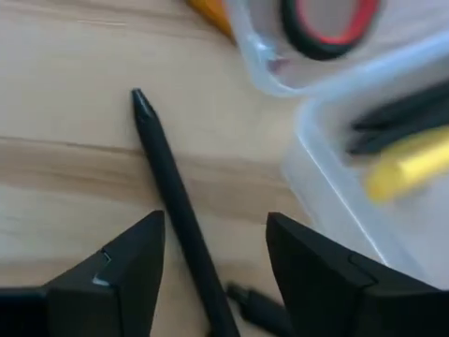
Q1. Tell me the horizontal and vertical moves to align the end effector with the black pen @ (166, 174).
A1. 19 millimeters to the left, then 12 millimeters up.

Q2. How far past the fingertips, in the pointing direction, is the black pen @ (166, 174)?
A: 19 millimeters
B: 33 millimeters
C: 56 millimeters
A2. A

